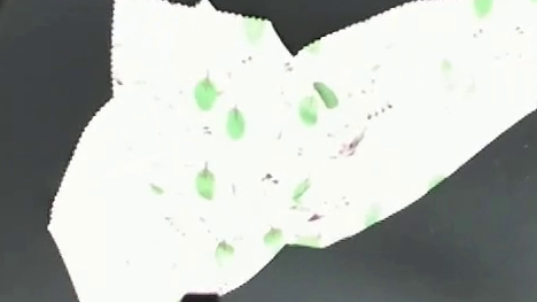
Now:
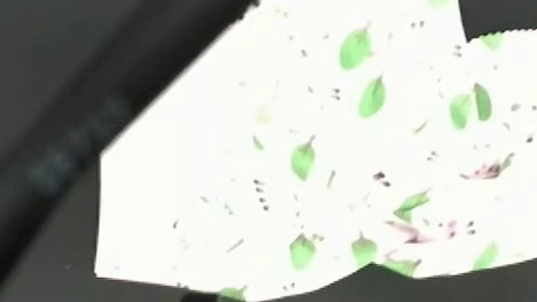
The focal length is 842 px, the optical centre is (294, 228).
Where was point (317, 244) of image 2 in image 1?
[236, 245]
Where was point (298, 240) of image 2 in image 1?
[220, 247]
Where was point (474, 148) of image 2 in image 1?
[329, 136]
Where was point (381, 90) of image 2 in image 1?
[239, 116]
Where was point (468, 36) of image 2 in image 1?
[292, 52]
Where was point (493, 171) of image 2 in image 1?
[353, 147]
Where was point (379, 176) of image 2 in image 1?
[267, 177]
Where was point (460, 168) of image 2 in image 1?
[326, 152]
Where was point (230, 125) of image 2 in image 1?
[135, 178]
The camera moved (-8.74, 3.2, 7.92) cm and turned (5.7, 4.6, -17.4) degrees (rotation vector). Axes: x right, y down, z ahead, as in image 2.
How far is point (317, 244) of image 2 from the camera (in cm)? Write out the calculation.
Match in image 1: (236, 245)
Lens distortion: small
Corrected for the turn = (236, 245) rotated by (-5.7, -4.6, 17.4) degrees = (153, 300)
Shift in x = 153 - 317 = -164 px
Pixels from centre = 153 - 294 = -141 px
Depth = (focal length · move right - pixels from centre · move ahead) / shift = (842 · (-8.74) - (-141) · 7.92) / (-164) = (-7359.08 - (-1116.72)) / (-164) = -6242.36 / (-164) = 38.1 cm
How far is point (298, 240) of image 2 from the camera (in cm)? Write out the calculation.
Match in image 1: (220, 247)
Lens distortion: small
Corrected for the turn = (220, 247) rotated by (-5.7, -4.6, 17.4) degrees = (136, 297)
Shift in x = 136 - 298 = -162 px
Pixels from centre = 136 - 294 = -158 px
Depth = (focal length · move right - pixels from centre · move ahead) / shift = (842 · (-8.74) - (-158) · 7.92) / (-162) = (-7359.08 - (-1251.36)) / (-162) = -6107.72 / (-162) = 37.7 cm
